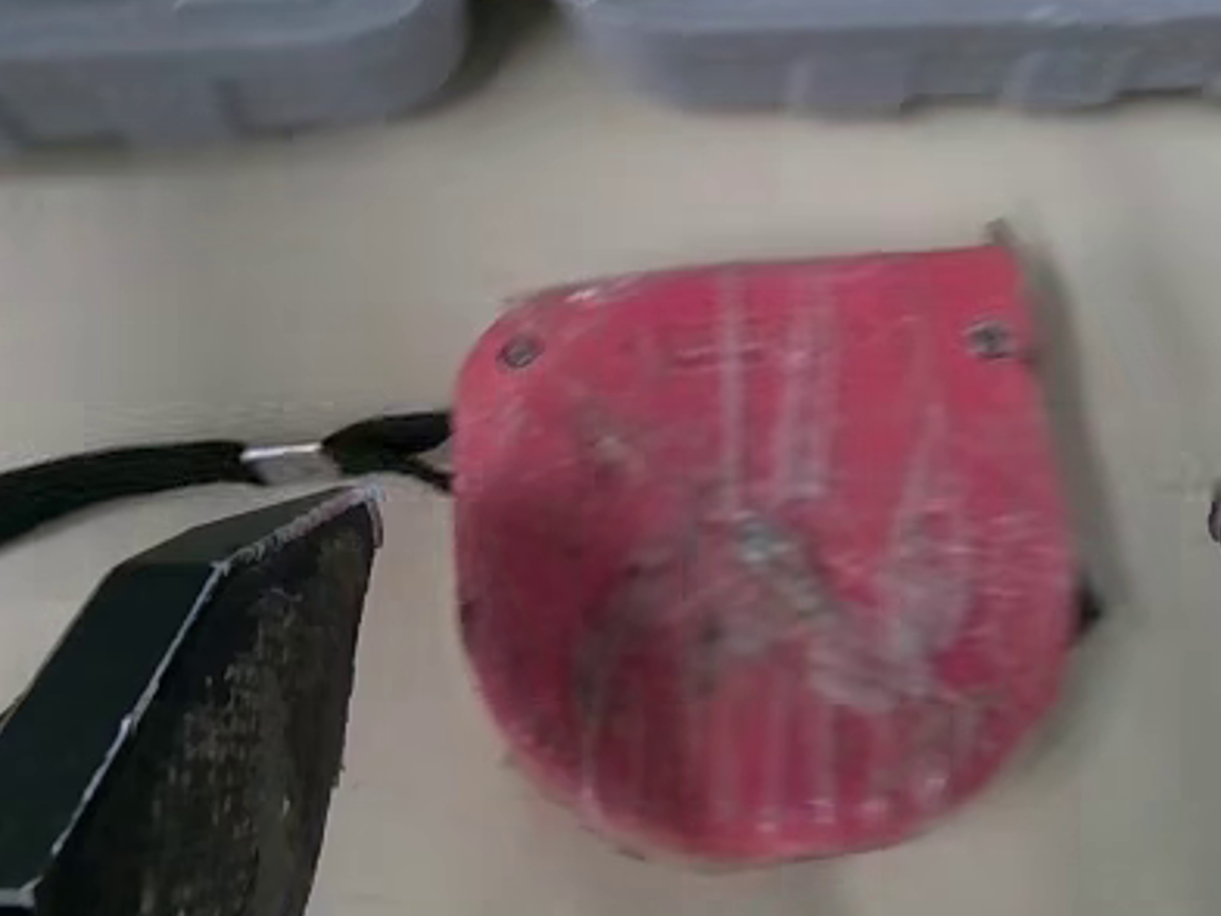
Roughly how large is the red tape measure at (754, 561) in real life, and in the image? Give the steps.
True size ≈ 6.1 cm
Opposite edges: (455, 597), (1071, 524)
Size in pixels = √((1071 − 455)² + (597 − 524)²) = 620 px
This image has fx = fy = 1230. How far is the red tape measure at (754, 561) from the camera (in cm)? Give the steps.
Distance = focal length × true size / size in pixels = 1230 × 6.1 / 620 = 12.1 cm
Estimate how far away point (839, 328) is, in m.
0.128
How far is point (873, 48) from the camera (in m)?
0.140
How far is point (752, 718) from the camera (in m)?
0.114
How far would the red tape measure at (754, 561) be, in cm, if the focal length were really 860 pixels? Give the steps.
Distance = focal length × true size / size in pixels = 860 × 6.1 / 620 = 8.5 cm
